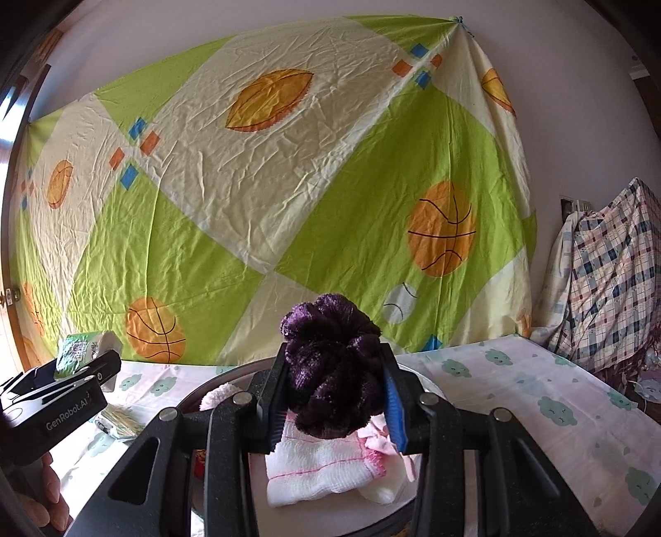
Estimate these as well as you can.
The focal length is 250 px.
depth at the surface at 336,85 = 329 mm.
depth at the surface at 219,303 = 391 mm.
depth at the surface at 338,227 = 391 mm.
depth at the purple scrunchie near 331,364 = 95 mm.
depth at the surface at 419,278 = 411 mm.
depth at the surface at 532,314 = 439 mm.
